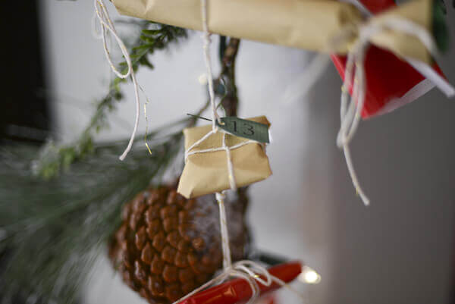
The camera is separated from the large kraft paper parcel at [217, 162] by 10 in.
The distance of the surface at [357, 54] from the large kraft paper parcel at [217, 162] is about 5 in.
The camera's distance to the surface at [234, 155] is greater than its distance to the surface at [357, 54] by 2 in.
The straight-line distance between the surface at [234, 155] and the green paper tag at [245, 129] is 1 in.
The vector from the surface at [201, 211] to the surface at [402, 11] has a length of 10 in.
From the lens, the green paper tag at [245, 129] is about 10 in away.
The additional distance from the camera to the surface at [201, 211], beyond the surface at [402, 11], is 6 in.
